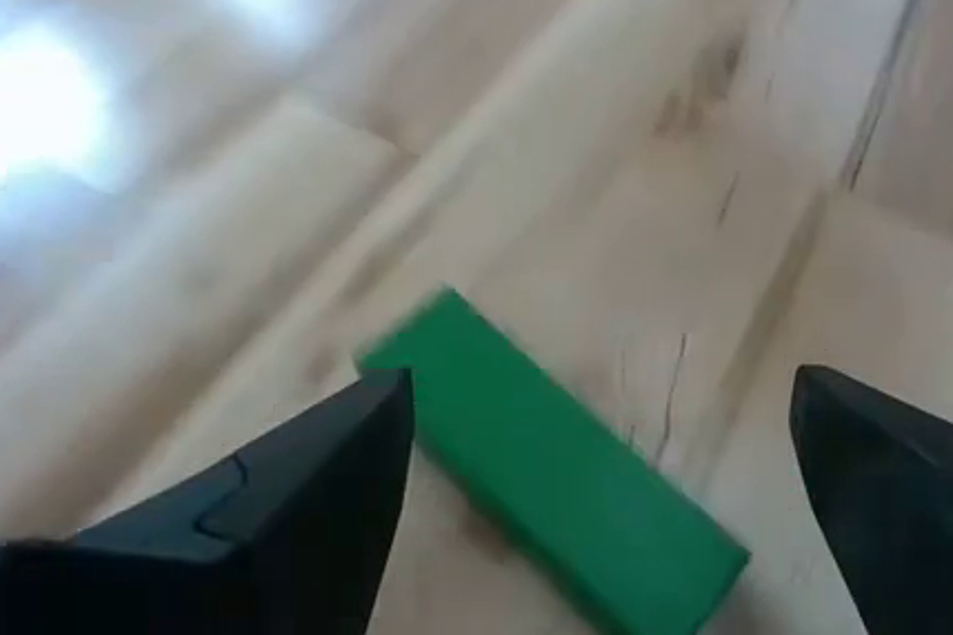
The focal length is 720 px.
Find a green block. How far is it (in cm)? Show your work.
Position in the image: (552, 476)
Edge pixels: (403, 324), (703, 624)
Size in pixels = sqrt((703 - 403)^2 + (624 - 324)^2) = 424 px
Real size ≈ 7.4 cm
Distance from the camera = focal length * real size / size in pixels = 720 * 7.4 / 424 = 12.6 cm
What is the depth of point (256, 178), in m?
0.177
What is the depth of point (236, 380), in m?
0.146
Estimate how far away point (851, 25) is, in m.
0.215
